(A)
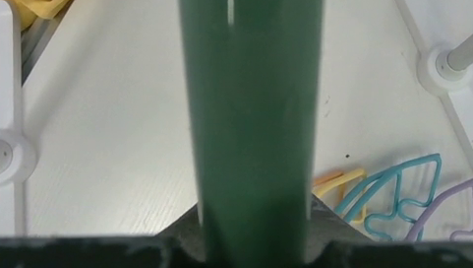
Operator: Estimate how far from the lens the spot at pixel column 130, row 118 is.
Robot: 0.488 m
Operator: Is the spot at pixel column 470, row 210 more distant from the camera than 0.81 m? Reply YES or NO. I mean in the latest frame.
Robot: NO
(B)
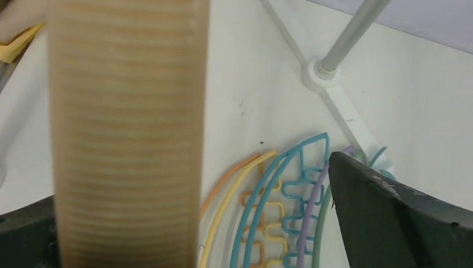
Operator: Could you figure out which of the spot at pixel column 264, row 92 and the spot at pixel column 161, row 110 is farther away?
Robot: the spot at pixel column 264, row 92
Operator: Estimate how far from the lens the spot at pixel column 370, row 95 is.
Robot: 0.524 m
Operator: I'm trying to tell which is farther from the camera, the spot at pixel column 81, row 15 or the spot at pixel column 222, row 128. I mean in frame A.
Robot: the spot at pixel column 81, row 15
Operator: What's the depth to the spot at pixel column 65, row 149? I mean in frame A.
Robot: 0.484 m
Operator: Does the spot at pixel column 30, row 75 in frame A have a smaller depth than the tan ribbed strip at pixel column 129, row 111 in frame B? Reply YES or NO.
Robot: NO
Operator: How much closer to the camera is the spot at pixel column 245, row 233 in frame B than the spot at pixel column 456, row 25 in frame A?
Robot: 0.067 m
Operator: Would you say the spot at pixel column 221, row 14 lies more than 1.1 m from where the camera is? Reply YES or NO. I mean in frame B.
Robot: NO
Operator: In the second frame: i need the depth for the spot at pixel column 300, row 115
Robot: 0.494 m
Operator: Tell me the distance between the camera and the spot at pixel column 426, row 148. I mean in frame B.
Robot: 0.509 m
